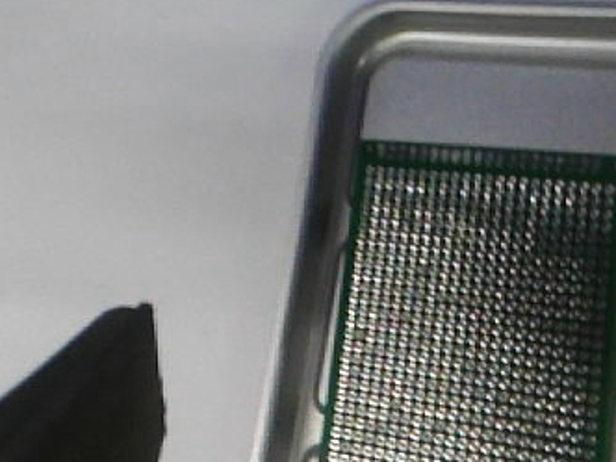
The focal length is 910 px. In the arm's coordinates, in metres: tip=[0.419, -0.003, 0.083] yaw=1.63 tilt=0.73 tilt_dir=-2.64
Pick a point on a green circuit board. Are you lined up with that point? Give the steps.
Green circuit board: at (475, 340)
Going straight down, the gripper lands at: (529, 367)
Gap right in the picture ≈ -0.011 m
Gap up in the picture ≈ 0.005 m
Picture right, in the arm's axes = (cos(yaw), sin(yaw)) = (cos(1.63), sin(1.63)) = (-0.059, 0.998)
Picture up, in the arm's axes = (-sin(yaw), cos(yaw)) = (-0.998, -0.059)
Move = gap right * picture right + gap up * picture up = -0.011 * (-0.059, 0.998) + 0.005 * (-0.998, -0.059) = (-0.004, -0.011) m
Goal = tip + move = (0.419, -0.003) + (-0.004, -0.011) = (0.415, -0.014) m
Distance to move = sqrt((-0.004)^2 + (-0.011)^2) = 0.012 m
Lined up (within 0.02 m)? 0.012 < 0.02, so yes
